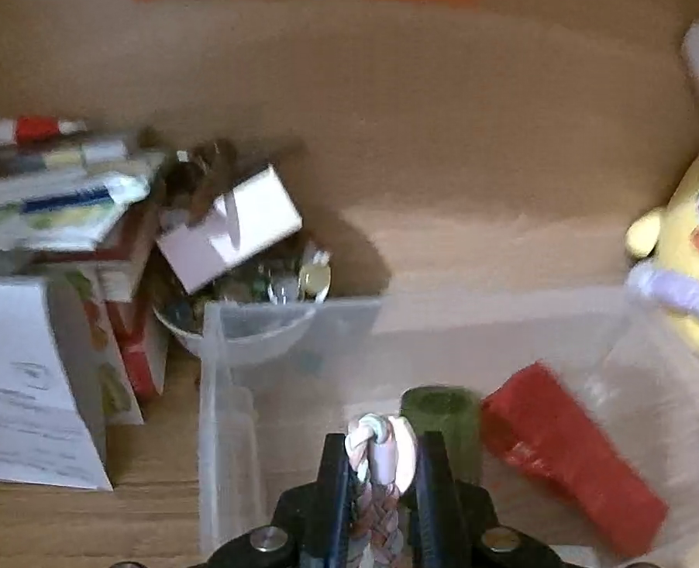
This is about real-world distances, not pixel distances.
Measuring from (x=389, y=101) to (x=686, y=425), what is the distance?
0.27 meters

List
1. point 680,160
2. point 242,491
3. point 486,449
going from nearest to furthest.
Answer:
point 242,491 < point 486,449 < point 680,160

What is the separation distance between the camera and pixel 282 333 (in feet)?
0.77

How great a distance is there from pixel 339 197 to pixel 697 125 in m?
0.33

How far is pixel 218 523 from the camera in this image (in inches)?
5.36

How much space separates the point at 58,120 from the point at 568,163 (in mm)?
359

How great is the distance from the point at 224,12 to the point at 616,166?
31.6 centimetres

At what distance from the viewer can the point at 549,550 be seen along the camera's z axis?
67 millimetres

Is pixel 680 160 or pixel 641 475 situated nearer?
pixel 641 475

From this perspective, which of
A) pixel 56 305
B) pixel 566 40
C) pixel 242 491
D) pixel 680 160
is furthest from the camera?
pixel 680 160

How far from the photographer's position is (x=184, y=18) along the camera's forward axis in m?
0.23

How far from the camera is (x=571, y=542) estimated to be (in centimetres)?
19.9

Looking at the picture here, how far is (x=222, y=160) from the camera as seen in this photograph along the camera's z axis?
0.769ft

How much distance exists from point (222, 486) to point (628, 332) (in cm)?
25.9

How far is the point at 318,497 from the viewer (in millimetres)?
89

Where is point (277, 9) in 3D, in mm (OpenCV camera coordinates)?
(-44, -159, 242)

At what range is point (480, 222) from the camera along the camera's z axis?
35.6cm

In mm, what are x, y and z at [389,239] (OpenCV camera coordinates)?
(29, -33, 350)

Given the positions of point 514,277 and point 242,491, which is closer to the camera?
point 242,491

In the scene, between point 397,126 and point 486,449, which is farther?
point 397,126

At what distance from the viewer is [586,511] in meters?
0.20

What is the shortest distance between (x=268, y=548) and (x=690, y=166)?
42.5 cm

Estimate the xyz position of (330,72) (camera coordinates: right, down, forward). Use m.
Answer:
(-0.013, -0.129, 0.271)
